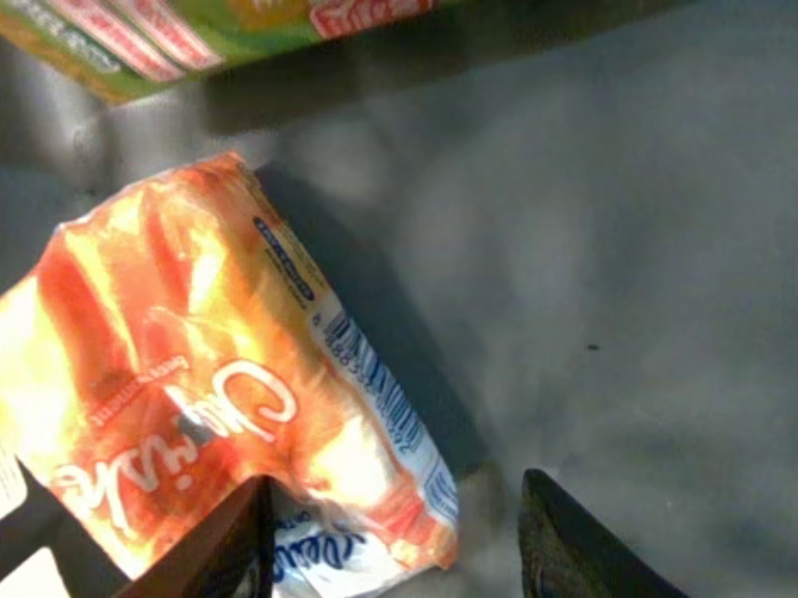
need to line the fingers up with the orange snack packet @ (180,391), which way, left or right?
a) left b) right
a)

